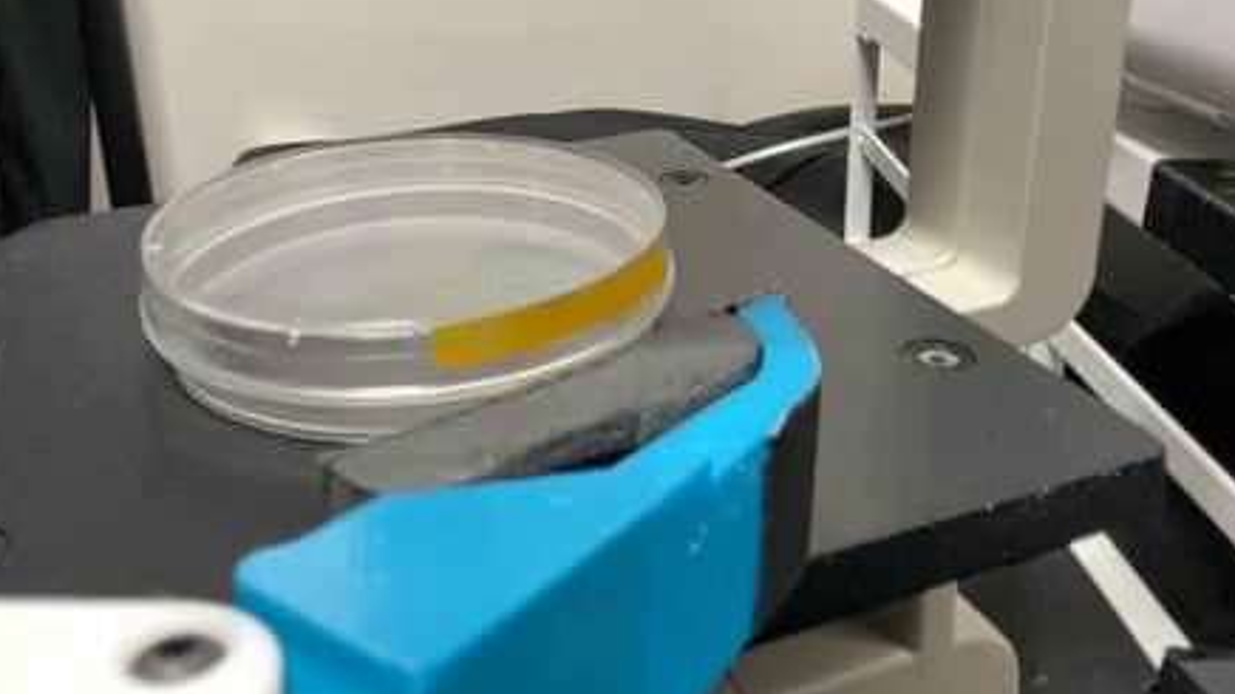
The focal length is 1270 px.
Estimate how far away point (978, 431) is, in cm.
19.1
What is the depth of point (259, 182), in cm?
22.5
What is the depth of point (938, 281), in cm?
26.8
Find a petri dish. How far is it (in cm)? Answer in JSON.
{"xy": [349, 290], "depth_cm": 19.8}
